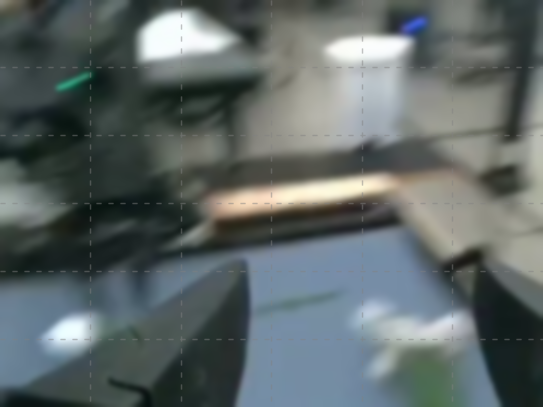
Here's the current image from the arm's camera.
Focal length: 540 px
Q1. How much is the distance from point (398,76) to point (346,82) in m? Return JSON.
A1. {"value_m": 0.31}

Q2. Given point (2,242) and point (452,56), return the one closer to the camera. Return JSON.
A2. {"value": "point (2,242)"}

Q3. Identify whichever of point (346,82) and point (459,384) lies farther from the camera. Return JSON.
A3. {"value": "point (346,82)"}

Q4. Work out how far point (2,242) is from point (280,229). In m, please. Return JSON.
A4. {"value_m": 0.36}

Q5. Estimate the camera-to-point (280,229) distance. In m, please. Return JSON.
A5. {"value_m": 0.77}

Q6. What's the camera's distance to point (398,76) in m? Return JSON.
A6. {"value_m": 3.05}

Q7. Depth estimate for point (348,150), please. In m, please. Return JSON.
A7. {"value_m": 3.20}

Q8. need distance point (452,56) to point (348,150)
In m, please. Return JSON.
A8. {"value_m": 2.00}

